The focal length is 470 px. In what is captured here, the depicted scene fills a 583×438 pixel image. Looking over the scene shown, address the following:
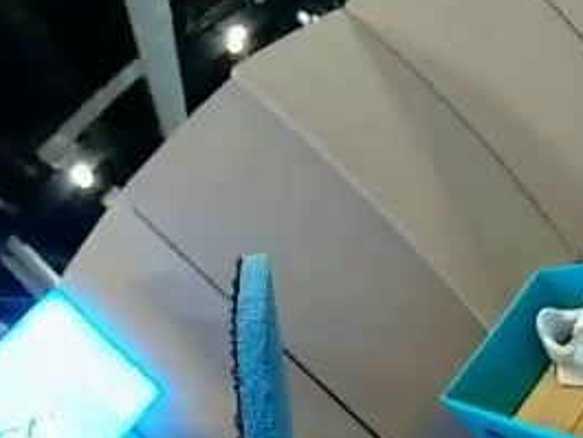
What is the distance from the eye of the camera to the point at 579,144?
2.03 m

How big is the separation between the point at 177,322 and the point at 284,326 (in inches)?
17.79

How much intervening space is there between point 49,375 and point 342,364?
1197mm

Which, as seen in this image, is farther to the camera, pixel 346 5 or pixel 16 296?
pixel 16 296

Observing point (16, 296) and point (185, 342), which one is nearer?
point (185, 342)

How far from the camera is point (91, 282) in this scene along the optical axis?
1.88 m

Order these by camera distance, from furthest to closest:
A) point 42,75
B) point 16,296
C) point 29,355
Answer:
point 16,296 → point 42,75 → point 29,355

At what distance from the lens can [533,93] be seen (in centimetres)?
203.4

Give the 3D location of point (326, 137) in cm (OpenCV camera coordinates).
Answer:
(13.9, -33.4, 186.2)

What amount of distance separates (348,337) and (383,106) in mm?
1029

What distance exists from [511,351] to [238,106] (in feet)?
4.87

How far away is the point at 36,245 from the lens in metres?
5.35

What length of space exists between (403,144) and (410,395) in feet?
3.56

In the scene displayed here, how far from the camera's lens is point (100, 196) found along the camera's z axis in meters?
5.76

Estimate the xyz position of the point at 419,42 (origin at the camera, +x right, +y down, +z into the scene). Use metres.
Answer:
(0.605, -0.901, 2.126)

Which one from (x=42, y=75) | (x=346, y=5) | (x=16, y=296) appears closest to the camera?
(x=346, y=5)

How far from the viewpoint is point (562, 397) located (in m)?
0.61

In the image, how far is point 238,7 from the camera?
5600 mm

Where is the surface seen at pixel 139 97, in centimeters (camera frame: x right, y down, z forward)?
(-190.6, -165.9, 568.9)

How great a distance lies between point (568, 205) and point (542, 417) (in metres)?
1.86

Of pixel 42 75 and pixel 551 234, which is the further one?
pixel 42 75

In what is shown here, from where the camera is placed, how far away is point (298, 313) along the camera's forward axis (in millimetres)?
1840

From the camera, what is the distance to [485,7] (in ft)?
6.53
